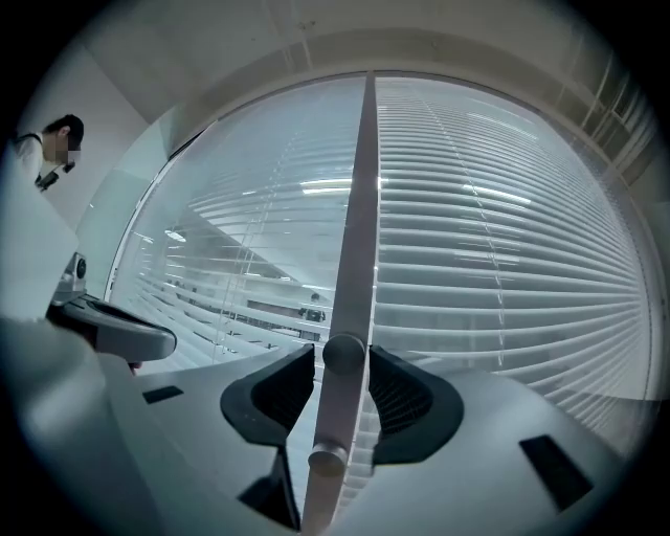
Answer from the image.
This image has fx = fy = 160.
[request] Along the viewing direction, how far away is the spot at pixel (363, 147)?
[reply] Maybe 20.3cm.
[request] Report the point-to-point distance between the spot at pixel (349, 299) and the post @ (361, 188).
[reply] About 12.7cm.
[request] Is the post @ (361, 188) located more distant from the camera compared to the spot at pixel (344, 307)?
[reply] Yes
[request] Depth reading at the spot at pixel (429, 197)?
[reply] About 17.6cm.
[request] Report the depth value at the spot at pixel (409, 236).
[reply] Roughly 16.0cm from the viewpoint.
